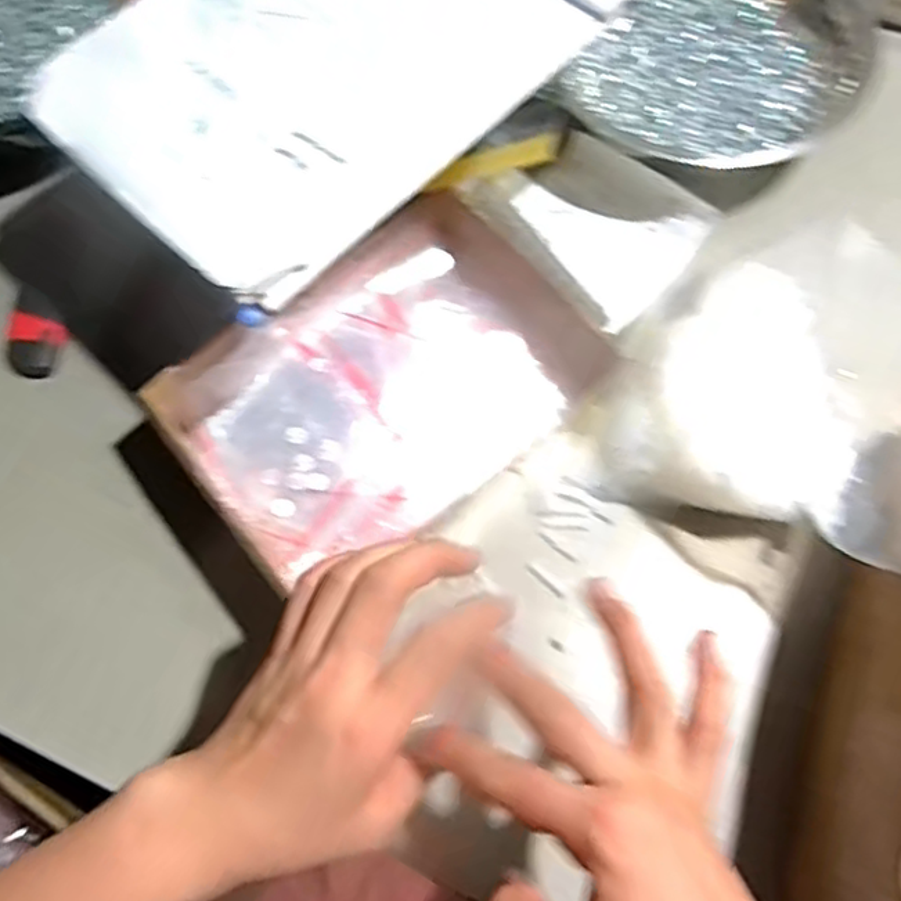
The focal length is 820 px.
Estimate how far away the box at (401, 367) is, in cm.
52.8
